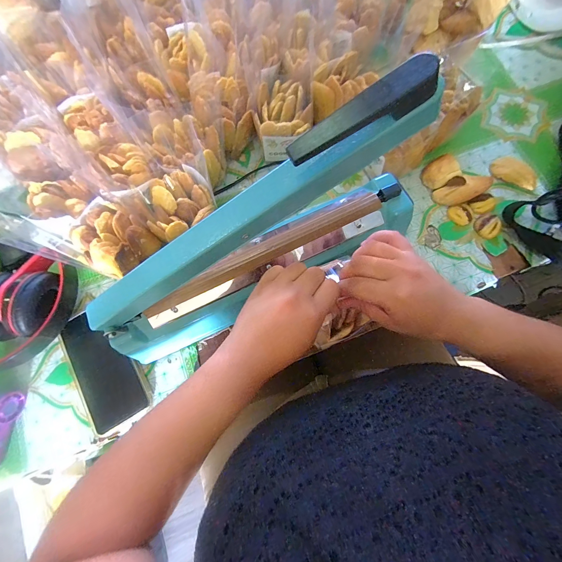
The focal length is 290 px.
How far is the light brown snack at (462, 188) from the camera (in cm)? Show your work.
Endpoints: (435, 203), (490, 176)
Actual size ≈ 9.0 cm
Size in pixels = √((490 − 435)² + (203 − 176)²) = 61 px
Depth = focal length × actual size / size in pixels = 290 × 9.0 / 61 = 42.8 cm
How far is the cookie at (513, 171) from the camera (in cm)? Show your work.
Endpoints: (490, 164), (537, 183)
Actual size ≈ 7.6 cm
Size in pixels = √((537 − 490)² + (183 − 164)²) = 51 px
Depth = focal length × actual size / size in pixels = 290 × 7.6 / 51 = 43.2 cm
